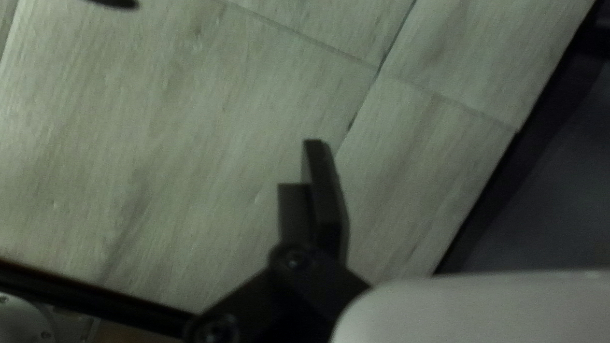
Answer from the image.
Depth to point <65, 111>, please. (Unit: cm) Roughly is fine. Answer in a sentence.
It's 44 centimetres away.
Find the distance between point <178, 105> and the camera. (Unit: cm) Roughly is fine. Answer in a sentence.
The depth is 46 centimetres.
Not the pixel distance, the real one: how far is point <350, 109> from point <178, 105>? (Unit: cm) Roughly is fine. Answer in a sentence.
They're about 16 centimetres apart.
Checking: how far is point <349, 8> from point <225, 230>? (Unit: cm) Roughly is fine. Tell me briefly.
24 centimetres or so.
